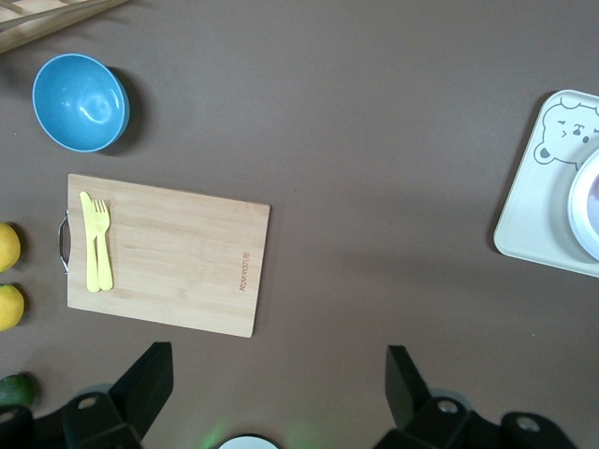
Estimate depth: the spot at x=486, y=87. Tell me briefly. Estimated at 55.0 centimetres.
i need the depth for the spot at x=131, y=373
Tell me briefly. 12.5 centimetres from the camera.
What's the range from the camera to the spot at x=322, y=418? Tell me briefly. It's roughly 68.2 centimetres from the lens.
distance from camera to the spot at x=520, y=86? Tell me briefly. 54.8 centimetres from the camera.
